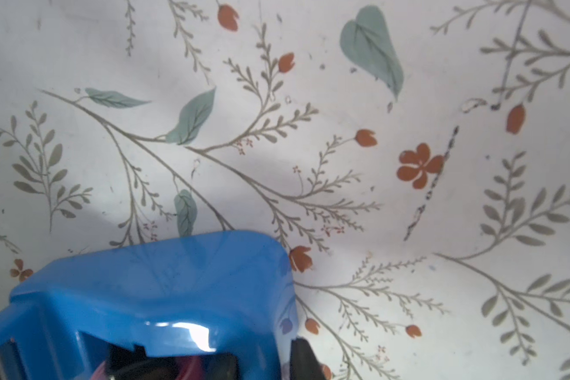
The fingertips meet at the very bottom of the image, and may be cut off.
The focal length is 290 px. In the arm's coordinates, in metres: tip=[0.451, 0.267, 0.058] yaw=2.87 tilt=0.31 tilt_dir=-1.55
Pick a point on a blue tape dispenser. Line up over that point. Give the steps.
Blue tape dispenser: pixel (158, 293)
Going straight down, the gripper lands at: (267, 357)
Offset right in the picture ≈ -0.038 m
Offset up in the picture ≈ 0.017 m
Picture right, in the arm's axes = (cos(yaw), sin(yaw)) = (cos(2.87), sin(2.87)) = (-0.963, 0.268)
Picture up, in the arm's axes = (-sin(yaw), cos(yaw)) = (-0.268, -0.963)
Move = offset right × picture right + offset up × picture up = -0.038 × (-0.963, 0.268) + 0.017 × (-0.268, -0.963) = (0.032, -0.027) m
Target = tip + move = (0.451, 0.267) + (0.032, -0.027) = (0.483, 0.240) m
Length of the move = √(0.032² + (-0.027)²) = 0.042 m
Lined up already (within 0.02 m)? 0.042 ≥ 0.02, so no
